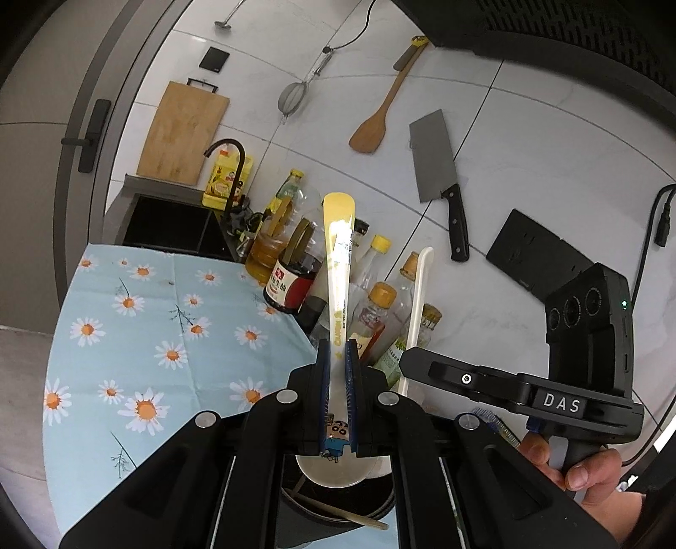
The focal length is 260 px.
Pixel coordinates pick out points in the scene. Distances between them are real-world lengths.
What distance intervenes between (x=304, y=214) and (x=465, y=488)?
1.663ft

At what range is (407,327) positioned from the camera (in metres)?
0.376

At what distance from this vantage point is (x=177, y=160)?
74.7 cm

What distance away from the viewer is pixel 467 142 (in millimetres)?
367

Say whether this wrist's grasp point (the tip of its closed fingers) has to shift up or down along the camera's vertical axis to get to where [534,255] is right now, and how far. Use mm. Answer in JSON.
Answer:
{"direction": "up", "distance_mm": 72}

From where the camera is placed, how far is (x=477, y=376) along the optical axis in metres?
0.116

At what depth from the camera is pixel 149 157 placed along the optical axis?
0.671 metres

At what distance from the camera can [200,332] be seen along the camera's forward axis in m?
0.382

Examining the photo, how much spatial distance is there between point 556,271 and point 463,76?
1.365 feet

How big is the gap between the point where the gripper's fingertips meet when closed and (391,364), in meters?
0.278

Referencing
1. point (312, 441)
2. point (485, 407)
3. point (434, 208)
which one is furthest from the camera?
point (434, 208)

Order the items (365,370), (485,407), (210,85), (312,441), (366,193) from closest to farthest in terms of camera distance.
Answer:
(312,441), (365,370), (485,407), (366,193), (210,85)

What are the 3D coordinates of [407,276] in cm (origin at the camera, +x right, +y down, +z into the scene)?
(10.3, -0.9, 39.0)

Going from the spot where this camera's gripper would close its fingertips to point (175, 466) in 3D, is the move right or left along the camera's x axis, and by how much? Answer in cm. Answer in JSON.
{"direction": "left", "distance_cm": 4.3}

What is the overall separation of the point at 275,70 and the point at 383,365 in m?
1.054

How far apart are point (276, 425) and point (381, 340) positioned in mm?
359

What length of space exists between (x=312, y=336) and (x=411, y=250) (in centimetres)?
25.0

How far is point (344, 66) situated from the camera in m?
0.638

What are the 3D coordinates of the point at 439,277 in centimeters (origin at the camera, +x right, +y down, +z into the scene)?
(16.0, -0.8, 39.9)

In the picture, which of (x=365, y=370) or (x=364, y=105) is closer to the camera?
(x=365, y=370)

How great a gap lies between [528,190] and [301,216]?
445 millimetres

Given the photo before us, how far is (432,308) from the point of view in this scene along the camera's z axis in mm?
361

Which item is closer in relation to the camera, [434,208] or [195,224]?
[434,208]

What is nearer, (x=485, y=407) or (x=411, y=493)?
(x=411, y=493)

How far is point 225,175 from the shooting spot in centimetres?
85.2

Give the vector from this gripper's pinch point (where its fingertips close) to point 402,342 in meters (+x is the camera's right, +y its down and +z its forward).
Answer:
(0.092, 0.054, 0.243)

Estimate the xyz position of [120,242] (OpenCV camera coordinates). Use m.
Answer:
(-0.507, -0.093, 0.440)
